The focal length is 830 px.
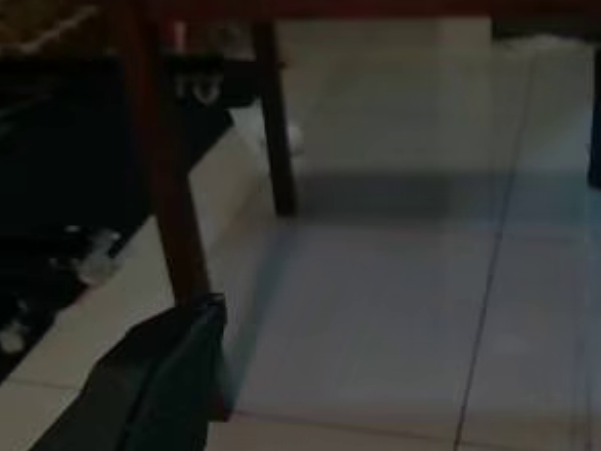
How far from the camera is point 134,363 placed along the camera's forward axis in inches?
3.65

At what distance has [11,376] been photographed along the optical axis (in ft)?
4.198

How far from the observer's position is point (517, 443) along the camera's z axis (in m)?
1.048

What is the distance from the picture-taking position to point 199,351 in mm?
104

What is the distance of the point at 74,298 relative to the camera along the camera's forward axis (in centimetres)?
144.2

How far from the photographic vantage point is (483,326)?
1.255 meters

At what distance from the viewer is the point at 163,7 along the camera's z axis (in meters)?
0.863
